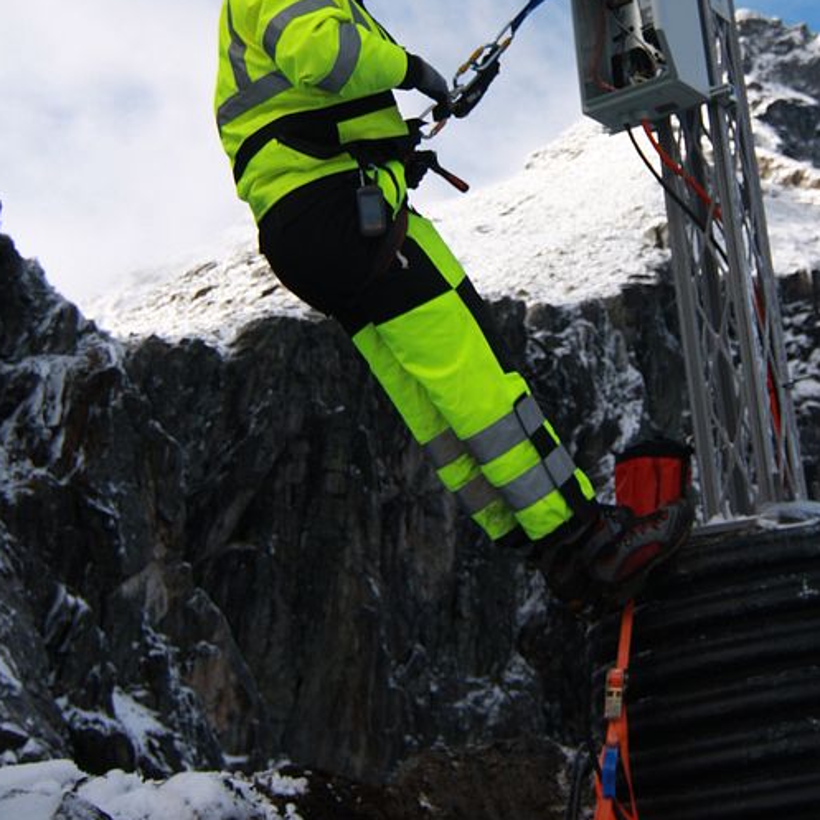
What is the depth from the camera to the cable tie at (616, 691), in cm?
392.0
